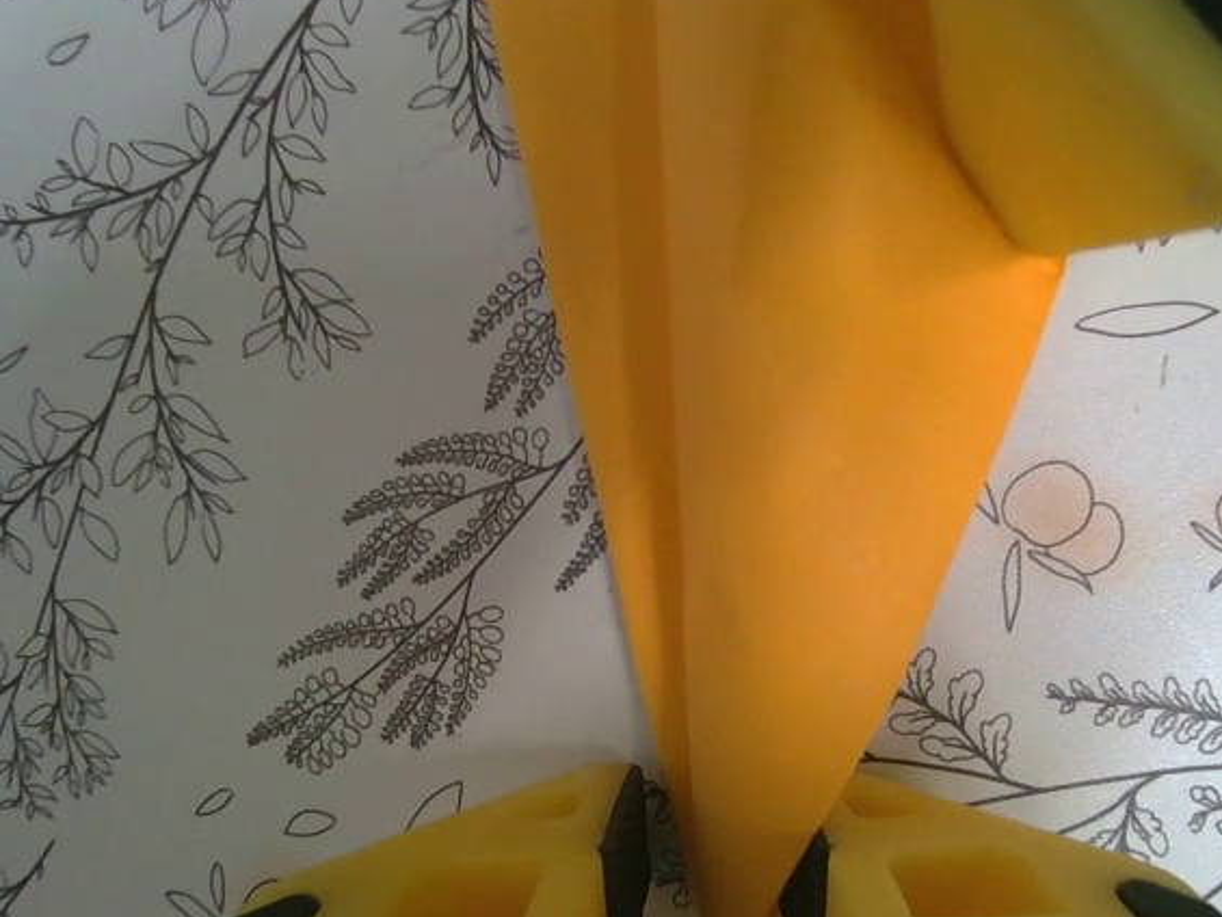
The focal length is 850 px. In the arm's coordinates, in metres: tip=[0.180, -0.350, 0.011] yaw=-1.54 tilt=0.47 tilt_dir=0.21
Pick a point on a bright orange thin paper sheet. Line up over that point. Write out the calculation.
Bright orange thin paper sheet: at (801, 316)
Where the gripper would land: (715, 798)
Error right in the picture ~ 0.011 m
Error up in the picture ~ 0.051 m
Picture right, in the arm's axes = (cos(yaw), sin(yaw)) = (cos(-1.54), sin(-1.54)) = (0.031, -1.000)
Picture up, in the arm's axes = (-sin(yaw), cos(yaw)) = (1.000, 0.031)
Move = error right * picture right + error up * picture up = 0.011 * (0.031, -1.000) + 0.051 * (1.000, 0.031) = (0.051, -0.009) m
New position = tip + move = (0.180, -0.350) + (0.051, -0.009) = (0.231, -0.359) m
Distance to move = sqrt(0.051**2 + (-0.009)**2) = 0.052 m
Lined up already (within 0.02 m)? 0.052 >= 0.02, so no
